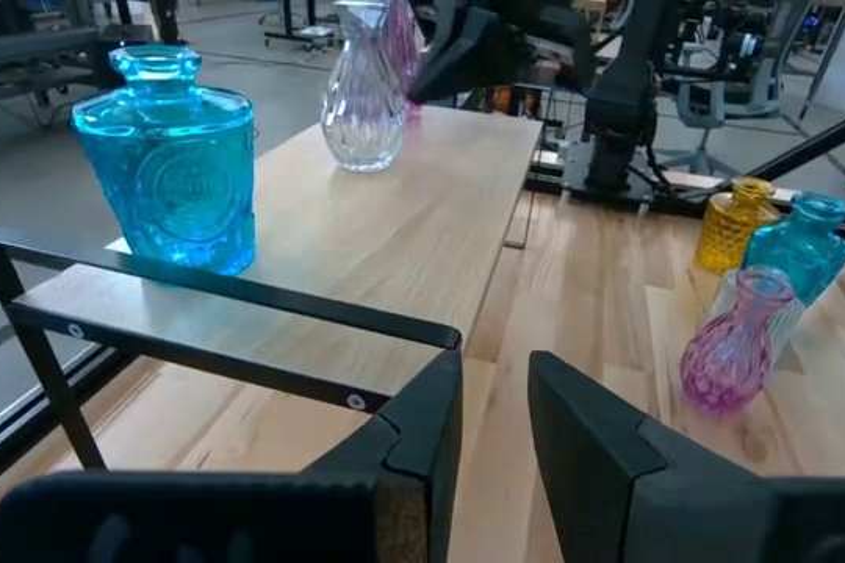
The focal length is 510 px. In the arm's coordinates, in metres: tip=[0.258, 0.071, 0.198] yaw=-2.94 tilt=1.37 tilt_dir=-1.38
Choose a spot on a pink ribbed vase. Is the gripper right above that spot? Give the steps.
Pink ribbed vase: pixel (398, 36)
Where the gripper would land: below the image
Gap right in the image ≈ -0.052 m
Gap up in the image ≈ 0.297 m
Image right, in the arm's axes = (cos(yaw), sin(yaw)) = (cos(-2.94), sin(-2.94)) = (-0.980, -0.200)
Image up, in the arm's axes = (-sin(yaw), cos(yaw)) = (0.200, -0.980)
Move = gap right * image right + gap up * image up = -0.052 * (-0.980, -0.200) + 0.297 * (0.200, -0.980) = (0.110, -0.281) m
New position = tip + move = (0.258, 0.071) + (0.110, -0.281) = (0.368, -0.210) m
Distance to move = sqrt(0.110^2 + (-0.281)^2) = 0.302 m
Lined up (within 0.02 m)? 0.302 >= 0.02, so no
